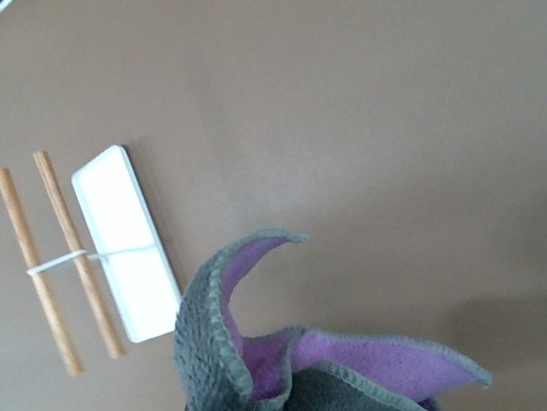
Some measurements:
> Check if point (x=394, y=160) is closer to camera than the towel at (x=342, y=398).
no
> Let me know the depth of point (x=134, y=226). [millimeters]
578 millimeters
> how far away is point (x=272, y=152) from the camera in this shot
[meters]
0.482 meters
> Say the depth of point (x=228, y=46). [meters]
0.495 meters
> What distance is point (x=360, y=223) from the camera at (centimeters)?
44.3 centimeters
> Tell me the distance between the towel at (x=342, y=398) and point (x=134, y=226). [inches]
17.8 inches
